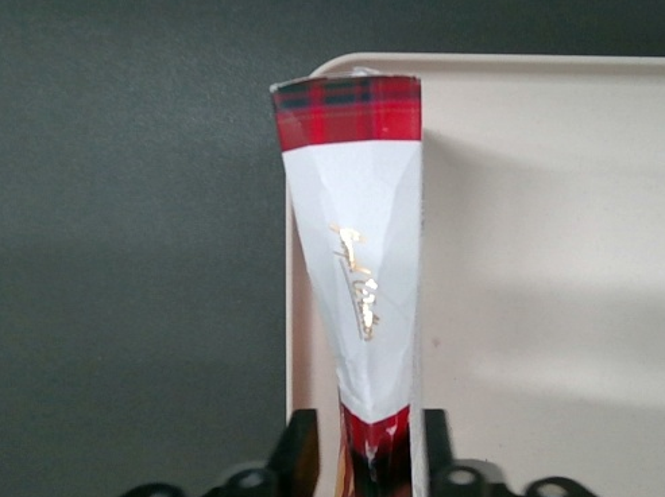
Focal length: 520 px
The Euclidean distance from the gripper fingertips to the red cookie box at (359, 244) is 6.5cm.
